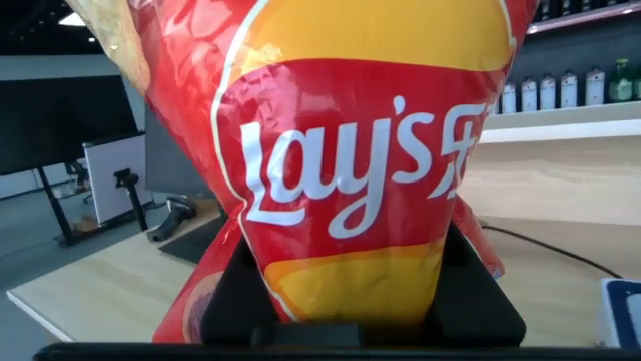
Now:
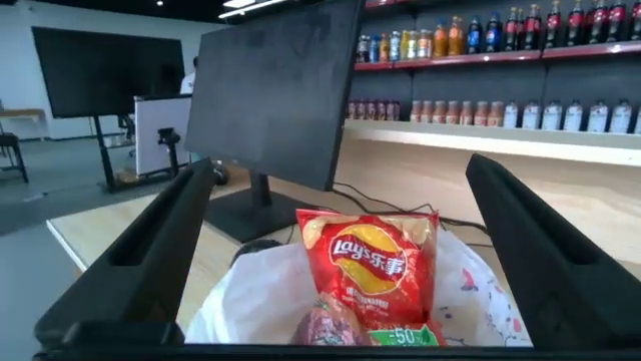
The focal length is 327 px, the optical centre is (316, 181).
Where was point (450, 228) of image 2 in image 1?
hidden
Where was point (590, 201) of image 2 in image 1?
[528, 173]
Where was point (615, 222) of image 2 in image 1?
[551, 188]
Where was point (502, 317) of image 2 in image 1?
hidden
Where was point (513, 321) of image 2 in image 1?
hidden
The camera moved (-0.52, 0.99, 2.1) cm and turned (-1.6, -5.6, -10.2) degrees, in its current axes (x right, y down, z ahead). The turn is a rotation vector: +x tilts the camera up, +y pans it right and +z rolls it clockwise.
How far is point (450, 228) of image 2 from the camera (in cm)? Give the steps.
In image 1: hidden, so can't triangulate
Depth by eye ≈ 53.4 cm
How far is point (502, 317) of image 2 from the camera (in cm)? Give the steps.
In image 1: hidden, so can't triangulate
Depth by eye ≈ 27.1 cm
